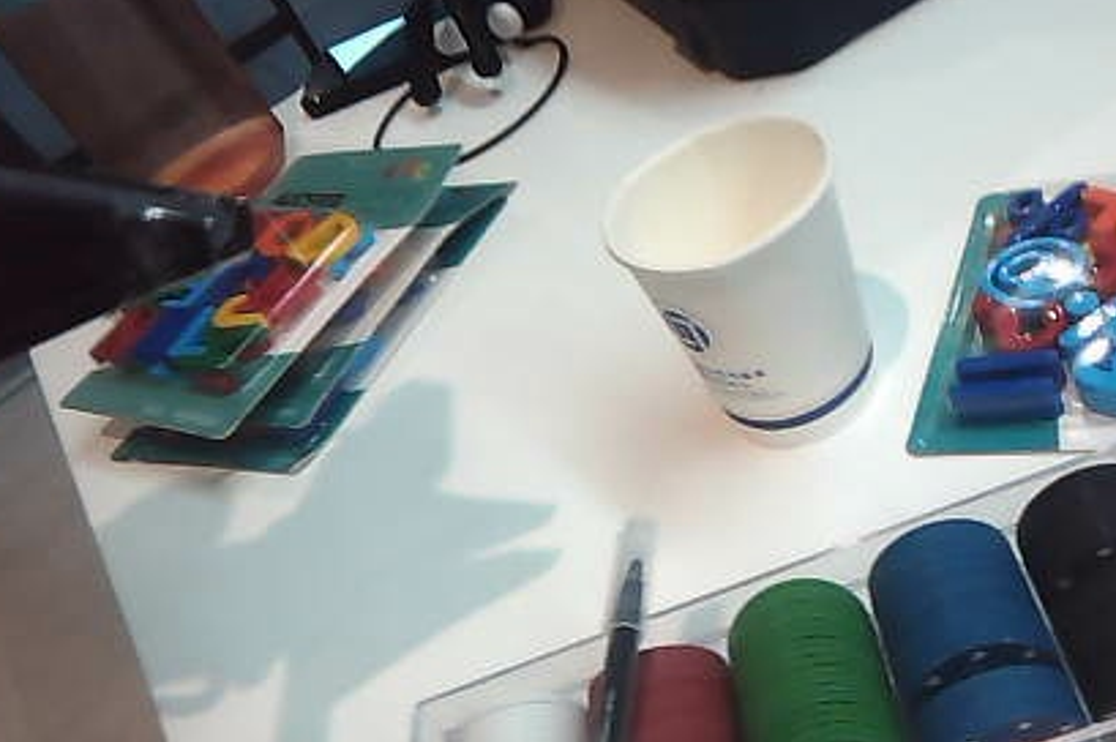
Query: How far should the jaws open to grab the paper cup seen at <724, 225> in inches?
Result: Best guess: 2.3 inches.
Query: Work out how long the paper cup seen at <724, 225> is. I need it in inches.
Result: close to 3.9 inches
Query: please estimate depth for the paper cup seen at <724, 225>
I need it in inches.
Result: 16.0 inches, roughly.
